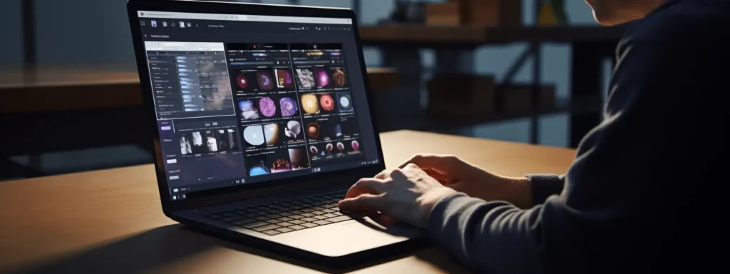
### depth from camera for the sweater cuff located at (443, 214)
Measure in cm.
It's about 169.5 centimeters away.

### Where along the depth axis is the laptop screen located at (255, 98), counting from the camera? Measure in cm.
197.7 centimeters, roughly.

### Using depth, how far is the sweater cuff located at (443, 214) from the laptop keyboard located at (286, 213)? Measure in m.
0.275 meters

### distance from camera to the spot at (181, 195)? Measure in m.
About 1.857 meters from the camera.

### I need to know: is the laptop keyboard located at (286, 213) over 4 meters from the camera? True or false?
False.

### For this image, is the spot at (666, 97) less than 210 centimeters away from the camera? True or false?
True.

